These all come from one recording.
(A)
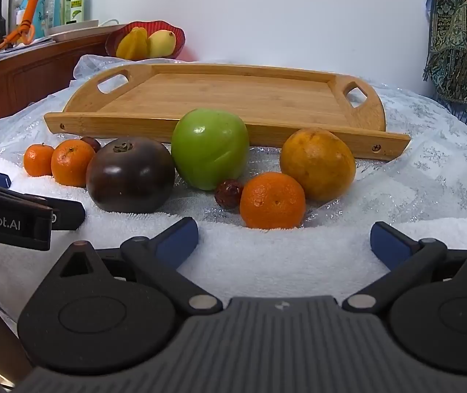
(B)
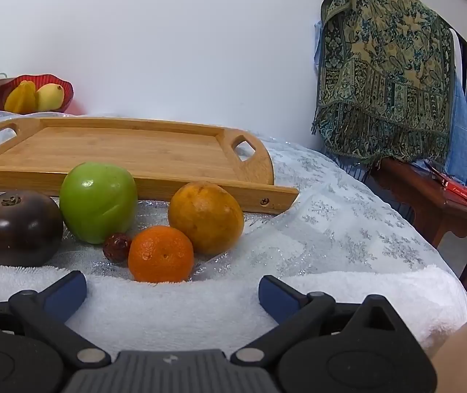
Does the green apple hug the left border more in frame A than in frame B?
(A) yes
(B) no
B
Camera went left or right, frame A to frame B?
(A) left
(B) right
B
